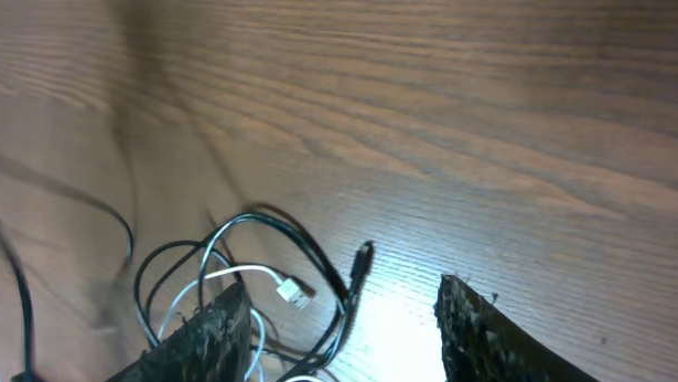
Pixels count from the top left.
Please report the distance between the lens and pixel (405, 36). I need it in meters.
Approx. 0.242 meters
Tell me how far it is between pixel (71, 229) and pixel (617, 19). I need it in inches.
Approx. 22.2 inches
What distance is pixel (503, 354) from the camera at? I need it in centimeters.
Approx. 6.3 centimeters
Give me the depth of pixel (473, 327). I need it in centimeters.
Approx. 7.3 centimeters
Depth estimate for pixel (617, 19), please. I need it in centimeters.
Approx. 19.1 centimeters
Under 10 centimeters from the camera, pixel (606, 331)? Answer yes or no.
No
